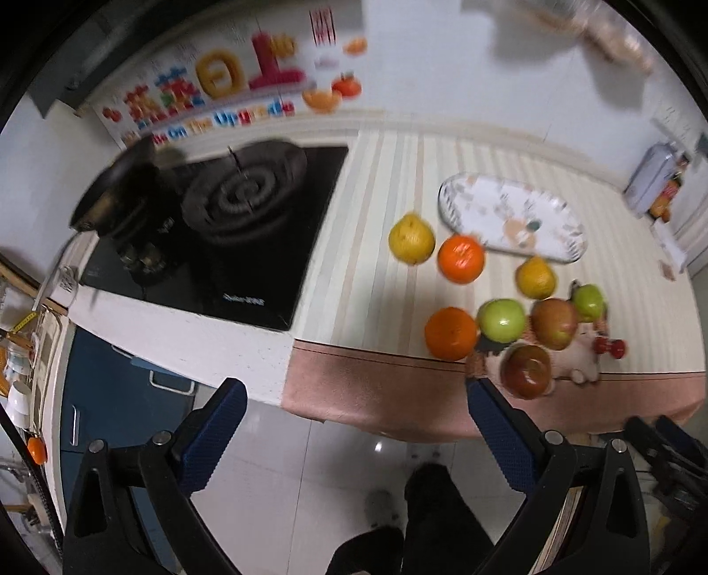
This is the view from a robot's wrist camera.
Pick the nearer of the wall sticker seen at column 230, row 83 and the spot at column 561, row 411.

The spot at column 561, row 411.

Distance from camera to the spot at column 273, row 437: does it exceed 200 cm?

Nope.

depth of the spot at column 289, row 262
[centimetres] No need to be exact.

Roughly 40 cm.

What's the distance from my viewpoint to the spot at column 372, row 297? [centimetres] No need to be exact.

Roughly 36 cm.

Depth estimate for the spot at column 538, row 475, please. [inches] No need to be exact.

Roughly 2 in.

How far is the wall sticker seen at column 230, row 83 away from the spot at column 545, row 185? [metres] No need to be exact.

Roughly 0.71 m.

